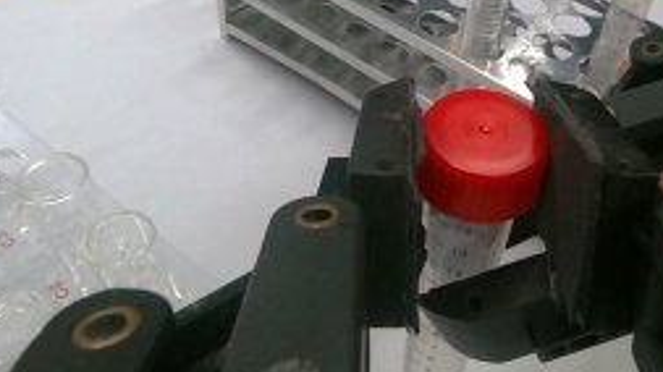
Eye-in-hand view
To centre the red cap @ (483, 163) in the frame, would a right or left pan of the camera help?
Right.
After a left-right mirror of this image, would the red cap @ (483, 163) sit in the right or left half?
Left.
